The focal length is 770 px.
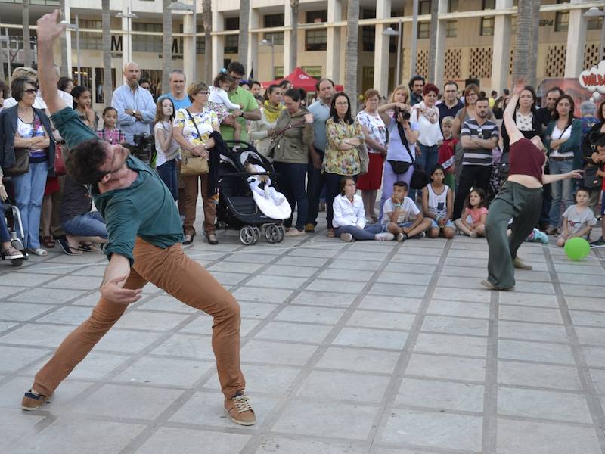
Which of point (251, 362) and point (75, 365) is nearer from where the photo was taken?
point (75, 365)

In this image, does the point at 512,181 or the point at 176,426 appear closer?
the point at 176,426

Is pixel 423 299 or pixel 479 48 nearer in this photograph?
pixel 423 299

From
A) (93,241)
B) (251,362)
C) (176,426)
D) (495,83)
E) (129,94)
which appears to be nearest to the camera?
(176,426)

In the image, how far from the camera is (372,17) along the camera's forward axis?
2000 inches

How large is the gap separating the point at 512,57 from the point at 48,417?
39358 mm

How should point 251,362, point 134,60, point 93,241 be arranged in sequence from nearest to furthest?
1. point 251,362
2. point 93,241
3. point 134,60

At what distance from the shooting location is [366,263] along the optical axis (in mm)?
8640

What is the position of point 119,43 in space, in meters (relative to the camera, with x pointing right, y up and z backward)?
(-14.27, 14.33, -59.98)

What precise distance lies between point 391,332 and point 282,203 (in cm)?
406

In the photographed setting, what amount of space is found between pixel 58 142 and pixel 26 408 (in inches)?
221

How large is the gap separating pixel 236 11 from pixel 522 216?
49332mm

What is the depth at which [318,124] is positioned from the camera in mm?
10609

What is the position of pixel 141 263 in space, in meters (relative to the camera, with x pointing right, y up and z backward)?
(-0.89, -0.20, -4.25)

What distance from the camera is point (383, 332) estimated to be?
6.02 m

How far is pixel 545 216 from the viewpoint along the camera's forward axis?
10.8 m

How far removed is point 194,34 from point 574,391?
3922 cm

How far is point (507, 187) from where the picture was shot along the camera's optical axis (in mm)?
7807

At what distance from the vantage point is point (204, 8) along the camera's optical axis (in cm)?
4610

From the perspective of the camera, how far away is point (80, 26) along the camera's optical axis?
60.8 m

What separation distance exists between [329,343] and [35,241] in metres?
4.54

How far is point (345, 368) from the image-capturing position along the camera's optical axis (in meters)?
5.17

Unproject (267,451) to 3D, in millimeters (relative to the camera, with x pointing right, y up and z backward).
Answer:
(-179, -1141, -3904)
